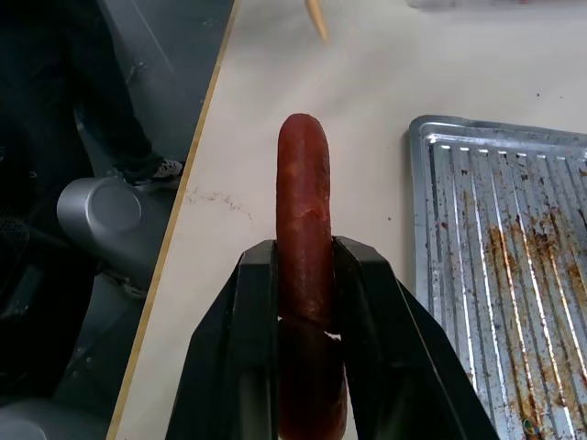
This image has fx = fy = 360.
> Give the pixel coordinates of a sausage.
<303, 210>
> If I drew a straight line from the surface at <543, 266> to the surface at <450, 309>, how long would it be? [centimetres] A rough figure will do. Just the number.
6
